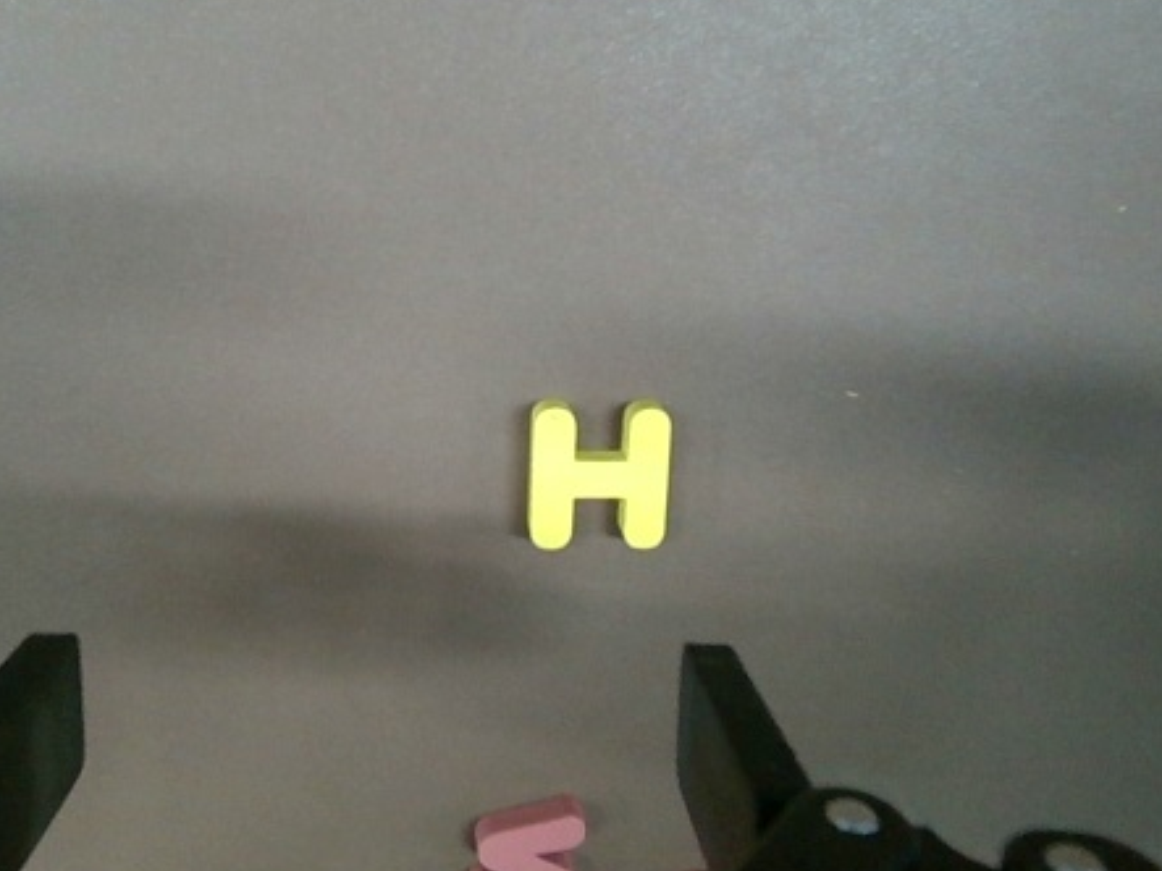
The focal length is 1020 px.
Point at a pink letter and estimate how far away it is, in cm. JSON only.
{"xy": [525, 867], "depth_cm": 23.3}
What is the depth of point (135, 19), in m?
0.202
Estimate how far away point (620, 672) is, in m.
0.232
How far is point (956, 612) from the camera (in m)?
0.233
